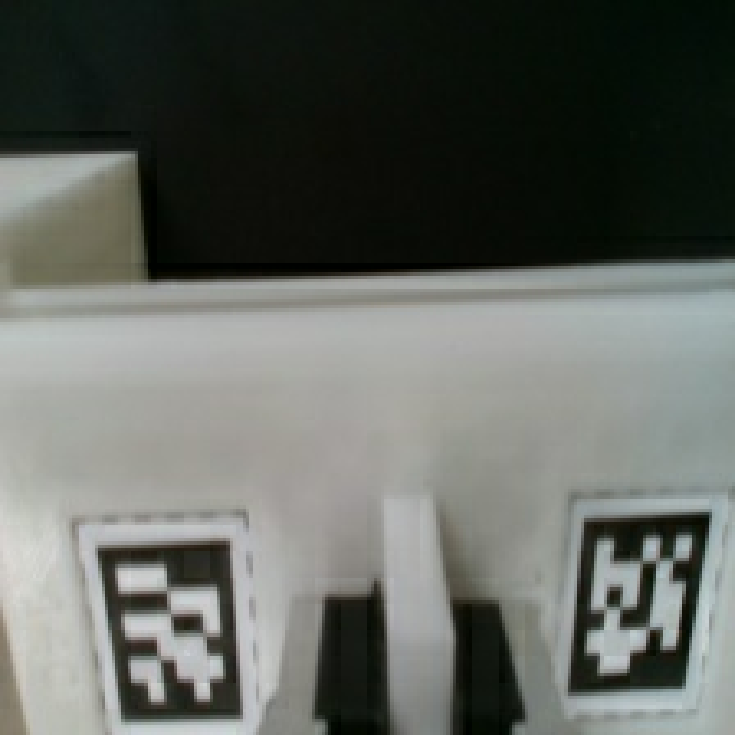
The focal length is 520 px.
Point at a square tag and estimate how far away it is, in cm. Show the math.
Pixel: (172, 608)
Edge pixels: (94, 630), (254, 623)
Span in pixels = sqrt((254 - 94)^2 + (630 - 623)^2) = 160 px
Physical span ≈ 2.4 cm
Depth = focal length * physical span / span in pixels = 520 * 2.4 / 160 = 7.8 cm
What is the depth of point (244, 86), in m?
0.121
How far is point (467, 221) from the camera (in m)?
0.124
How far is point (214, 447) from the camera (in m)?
0.071
